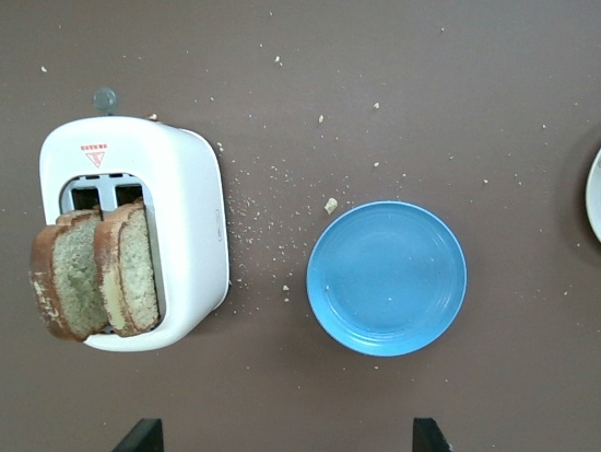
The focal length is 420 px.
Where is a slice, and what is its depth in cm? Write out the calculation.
Pixel: (63, 267)
Edge pixels: (63, 214), (72, 340)
Size in pixels = sqrt((72 - 63)^2 + (340 - 214)^2) = 126 px
True size: about 10.6 cm
Depth = focal length * true size / size in pixels = 420 * 10.6 / 126 = 35.3 cm
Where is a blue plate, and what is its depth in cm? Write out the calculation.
Pixel: (386, 267)
Edge pixels: (307, 279), (466, 279)
Size in pixels = 466 - 307 = 159 px
True size: about 19.7 cm
Depth = focal length * true size / size in pixels = 420 * 19.7 / 159 = 52.0 cm
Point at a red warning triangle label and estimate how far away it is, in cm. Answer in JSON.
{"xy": [97, 155], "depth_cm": 37.2}
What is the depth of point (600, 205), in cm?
50.5
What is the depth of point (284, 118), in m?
0.513
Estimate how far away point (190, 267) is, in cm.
41.0
